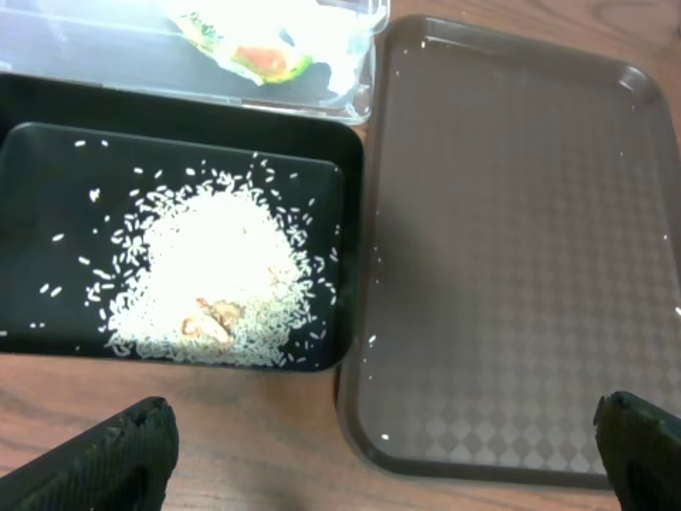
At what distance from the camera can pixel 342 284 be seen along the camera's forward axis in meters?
0.338

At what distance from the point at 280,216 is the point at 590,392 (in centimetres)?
27.0

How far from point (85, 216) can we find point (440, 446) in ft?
0.965

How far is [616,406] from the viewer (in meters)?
0.085

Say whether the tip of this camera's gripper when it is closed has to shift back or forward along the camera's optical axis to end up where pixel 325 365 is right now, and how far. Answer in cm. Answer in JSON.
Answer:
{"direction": "forward", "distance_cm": 22.4}

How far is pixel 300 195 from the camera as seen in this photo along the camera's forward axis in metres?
0.366

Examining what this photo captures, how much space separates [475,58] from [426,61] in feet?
0.174

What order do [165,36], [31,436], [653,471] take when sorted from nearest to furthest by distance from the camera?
[653,471] → [31,436] → [165,36]

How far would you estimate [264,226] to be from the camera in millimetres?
352

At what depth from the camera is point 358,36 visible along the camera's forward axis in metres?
0.321

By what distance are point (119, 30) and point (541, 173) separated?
37.4 cm

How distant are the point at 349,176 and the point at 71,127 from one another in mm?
213

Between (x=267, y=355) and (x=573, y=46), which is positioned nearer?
(x=267, y=355)

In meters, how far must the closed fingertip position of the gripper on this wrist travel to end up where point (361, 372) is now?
0.229

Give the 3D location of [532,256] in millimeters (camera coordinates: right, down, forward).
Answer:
(159, 1, 368)

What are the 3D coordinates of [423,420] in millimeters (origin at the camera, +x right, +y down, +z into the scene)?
(57, 113, 310)

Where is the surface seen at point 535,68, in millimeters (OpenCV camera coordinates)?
(197, -189, 447)

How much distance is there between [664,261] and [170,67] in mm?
450

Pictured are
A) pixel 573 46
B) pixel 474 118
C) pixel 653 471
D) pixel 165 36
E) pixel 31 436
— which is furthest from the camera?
pixel 573 46

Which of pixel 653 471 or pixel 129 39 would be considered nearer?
pixel 653 471

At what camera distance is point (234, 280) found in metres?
0.332

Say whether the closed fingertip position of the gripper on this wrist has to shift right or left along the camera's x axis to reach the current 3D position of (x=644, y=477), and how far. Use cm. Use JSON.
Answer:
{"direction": "right", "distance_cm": 4.5}

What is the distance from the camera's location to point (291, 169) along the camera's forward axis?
0.374m

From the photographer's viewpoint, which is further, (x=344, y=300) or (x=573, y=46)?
(x=573, y=46)

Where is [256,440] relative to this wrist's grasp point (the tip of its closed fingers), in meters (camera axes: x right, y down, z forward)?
(-0.062, 0.085, 0.205)

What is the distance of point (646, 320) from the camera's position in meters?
0.357

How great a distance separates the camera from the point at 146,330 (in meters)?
0.315
